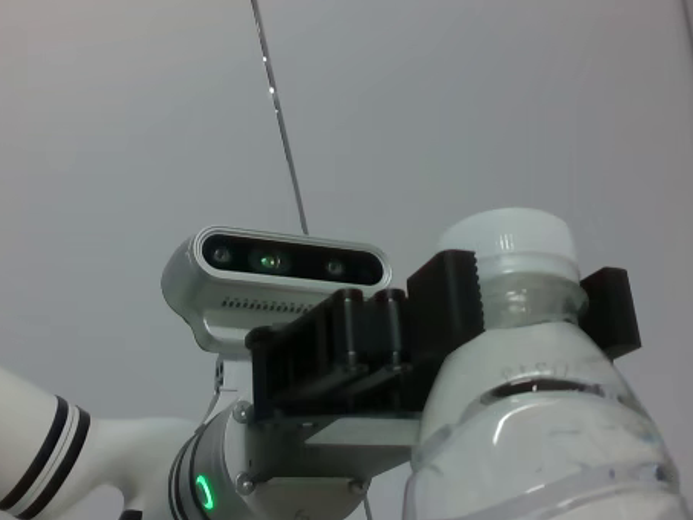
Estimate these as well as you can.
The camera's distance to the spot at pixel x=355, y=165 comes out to 0.76 m.
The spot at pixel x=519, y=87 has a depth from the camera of 0.79 m.
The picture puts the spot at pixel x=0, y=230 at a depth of 0.71 m.
